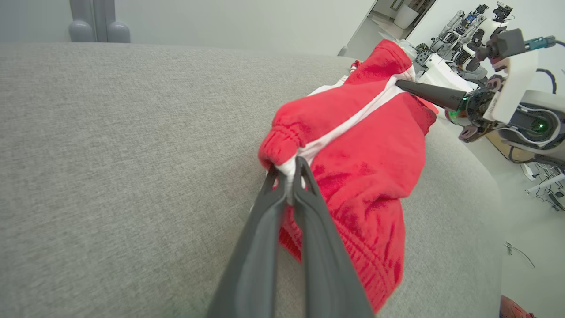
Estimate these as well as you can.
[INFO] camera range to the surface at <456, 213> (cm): 28
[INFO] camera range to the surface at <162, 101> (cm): 18
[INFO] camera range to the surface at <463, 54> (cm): 232
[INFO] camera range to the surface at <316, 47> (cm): 93
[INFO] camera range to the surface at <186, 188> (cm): 14
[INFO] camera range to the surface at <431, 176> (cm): 30
